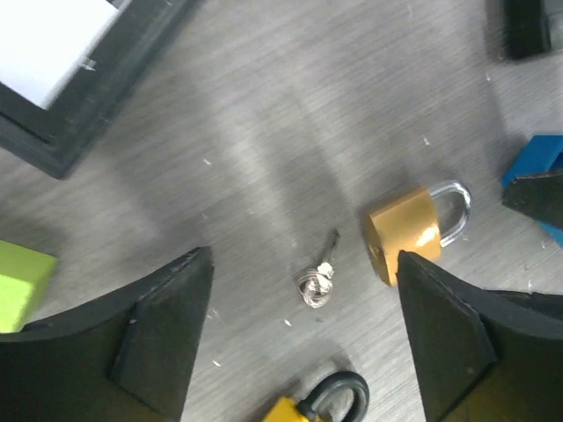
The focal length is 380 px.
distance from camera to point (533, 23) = 15 cm
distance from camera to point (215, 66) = 14 cm
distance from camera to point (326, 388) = 17 cm
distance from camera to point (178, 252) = 15 cm
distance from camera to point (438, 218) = 18 cm
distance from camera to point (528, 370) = 6 cm
